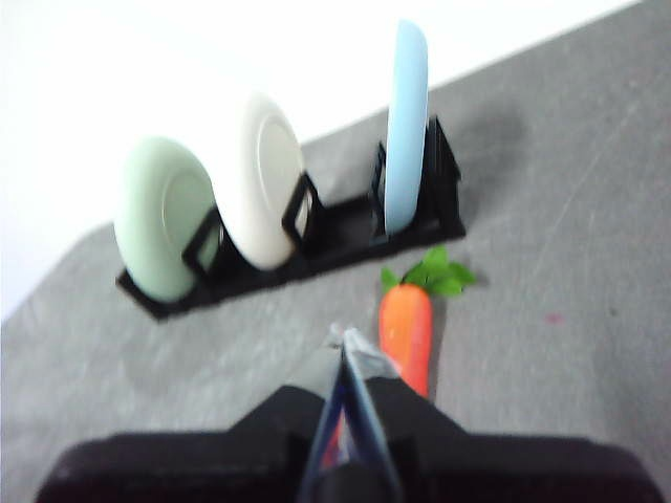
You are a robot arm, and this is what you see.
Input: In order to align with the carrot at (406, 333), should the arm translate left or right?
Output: right
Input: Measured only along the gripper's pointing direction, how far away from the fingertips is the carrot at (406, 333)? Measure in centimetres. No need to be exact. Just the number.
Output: 19
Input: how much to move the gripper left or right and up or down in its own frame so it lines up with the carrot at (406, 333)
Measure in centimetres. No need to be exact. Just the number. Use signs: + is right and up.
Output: 5, -11
